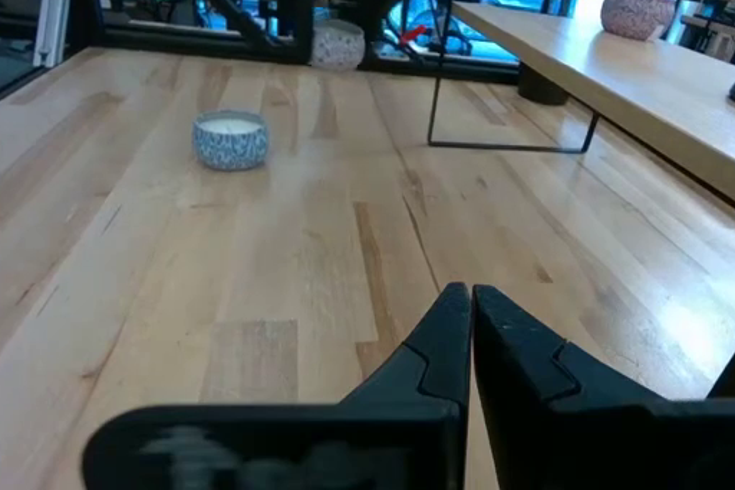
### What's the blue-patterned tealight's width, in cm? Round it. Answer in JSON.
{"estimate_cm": 6}

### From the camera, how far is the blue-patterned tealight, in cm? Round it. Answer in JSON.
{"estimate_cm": 38}

